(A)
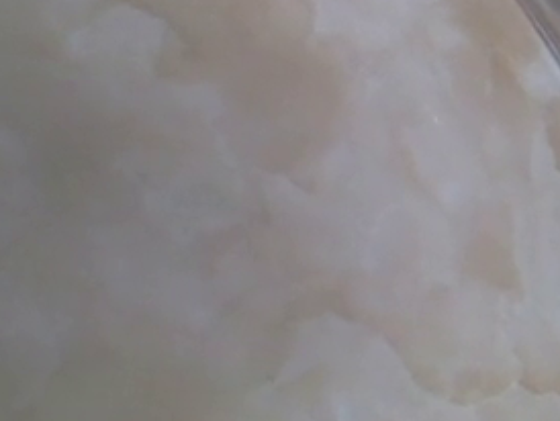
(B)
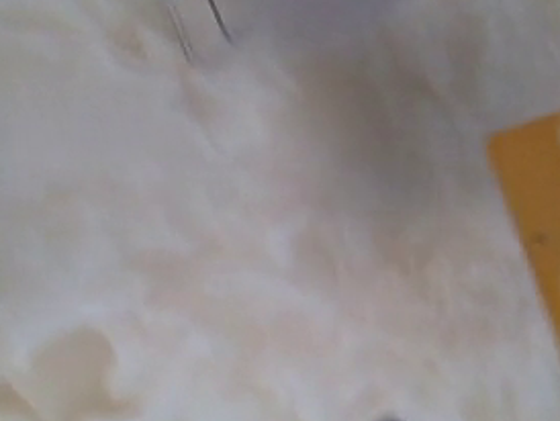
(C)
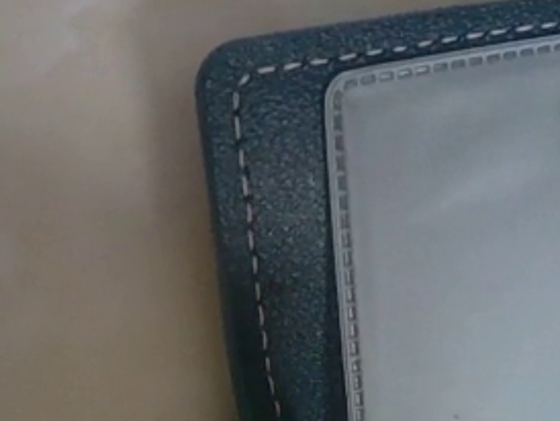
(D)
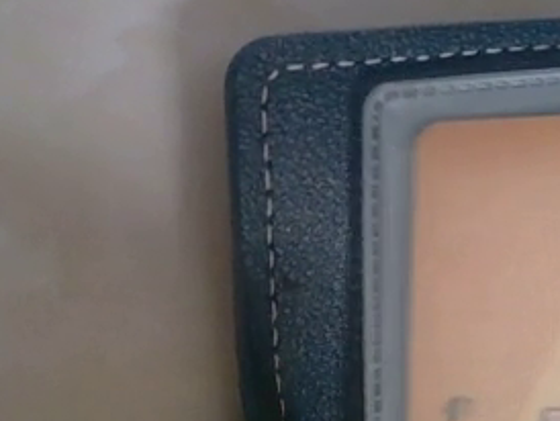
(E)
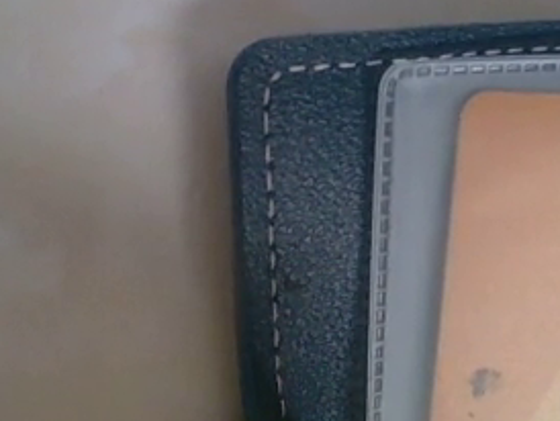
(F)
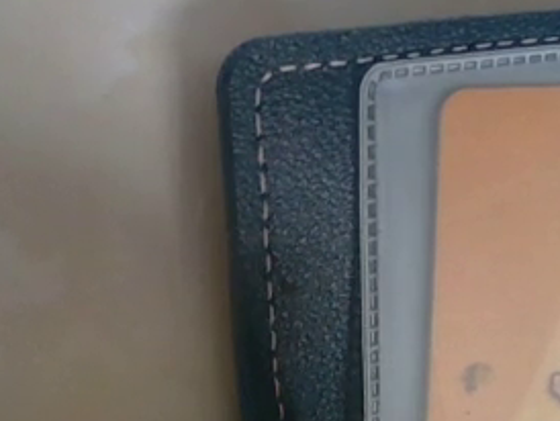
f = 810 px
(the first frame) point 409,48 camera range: 0.202 metres
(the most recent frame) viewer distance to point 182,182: 0.086 metres
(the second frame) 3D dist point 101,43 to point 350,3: 0.133 metres
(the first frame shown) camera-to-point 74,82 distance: 0.147 metres
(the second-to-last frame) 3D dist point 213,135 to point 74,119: 0.015 metres
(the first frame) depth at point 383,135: 0.189 metres
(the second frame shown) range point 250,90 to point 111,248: 0.086 metres
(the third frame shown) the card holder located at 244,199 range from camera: 0.087 metres
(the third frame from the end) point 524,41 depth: 0.092 metres
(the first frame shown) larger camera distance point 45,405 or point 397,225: point 397,225
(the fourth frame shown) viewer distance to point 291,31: 0.089 metres
